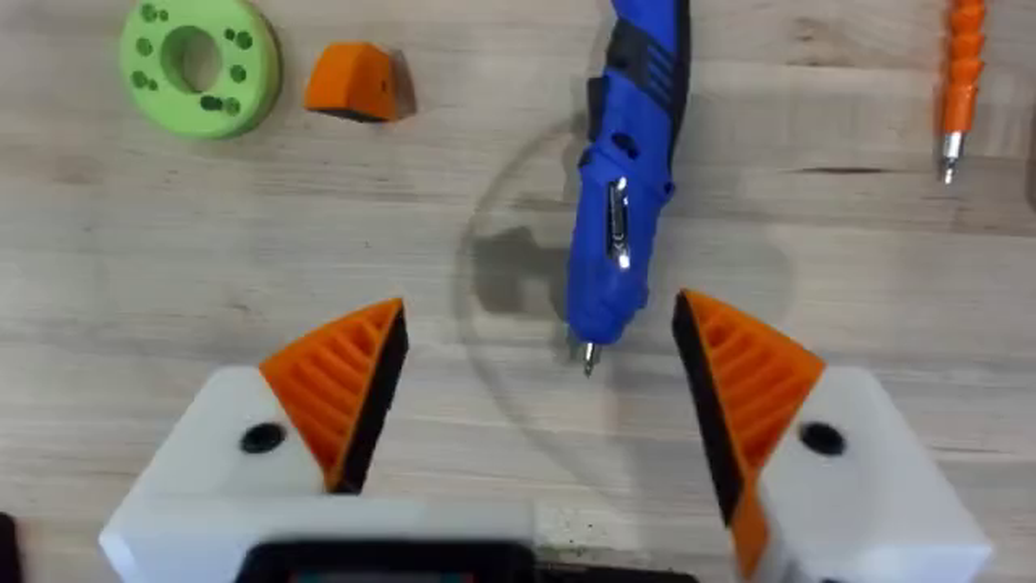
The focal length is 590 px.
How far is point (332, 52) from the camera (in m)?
0.300
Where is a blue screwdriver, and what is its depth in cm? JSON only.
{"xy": [628, 170], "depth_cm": 32.0}
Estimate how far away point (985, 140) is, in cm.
34.4
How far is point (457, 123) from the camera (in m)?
0.362
